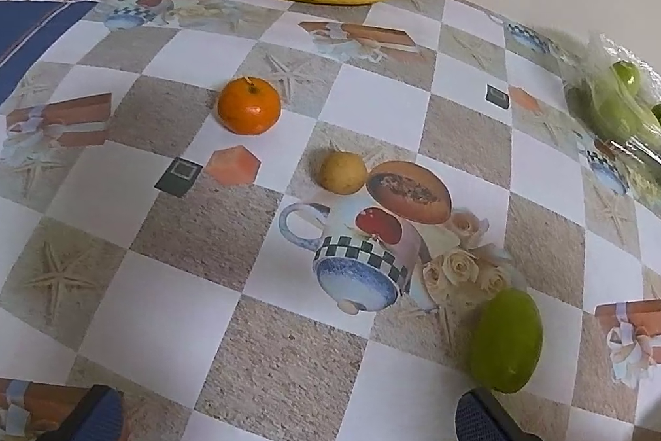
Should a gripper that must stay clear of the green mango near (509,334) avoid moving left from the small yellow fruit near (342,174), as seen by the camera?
No.
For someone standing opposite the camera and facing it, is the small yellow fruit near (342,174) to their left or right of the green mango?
Right.
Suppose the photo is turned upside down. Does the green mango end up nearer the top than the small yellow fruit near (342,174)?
Yes.
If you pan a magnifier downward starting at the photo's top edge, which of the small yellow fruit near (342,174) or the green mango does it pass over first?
The small yellow fruit.
